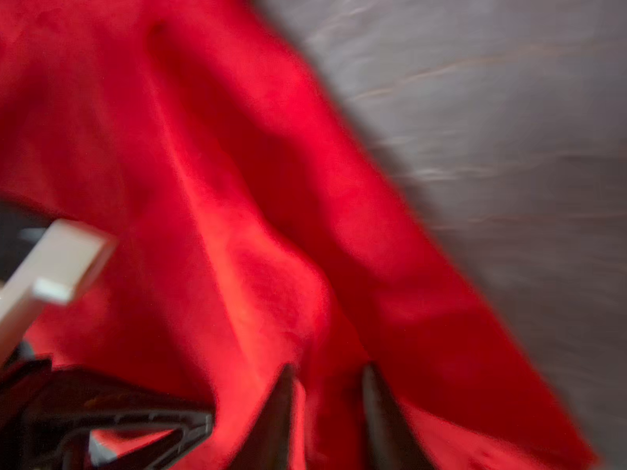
### Estimate how far from the lens the surface at (496, 427) is. Answer in a sentence.
The z-distance from the camera to the surface at (496, 427) is 8.5 cm.

### Estimate how far from the lens the surface at (179, 121) is. Answer in a sentence.
The z-distance from the camera to the surface at (179, 121) is 11.8 cm.

### Estimate how far from the lens the surface at (166, 55) is. Answer in a sentence.
The z-distance from the camera to the surface at (166, 55) is 11.9 cm.

### Estimate how far from the lens the surface at (492, 421) is. Answer in a sentence.
The z-distance from the camera to the surface at (492, 421) is 8.5 cm.

### Estimate how far from the lens the surface at (562, 275) is. Answer in a sentence.
The z-distance from the camera to the surface at (562, 275) is 7.4 cm.

### Estimate how far from the lens the surface at (86, 408) is. Answer in a sentence.
The z-distance from the camera to the surface at (86, 408) is 12.4 cm.

### The surface at (501, 69) is how far from the camera? Answer in a sentence.
The surface at (501, 69) has a depth from the camera of 7.5 cm.

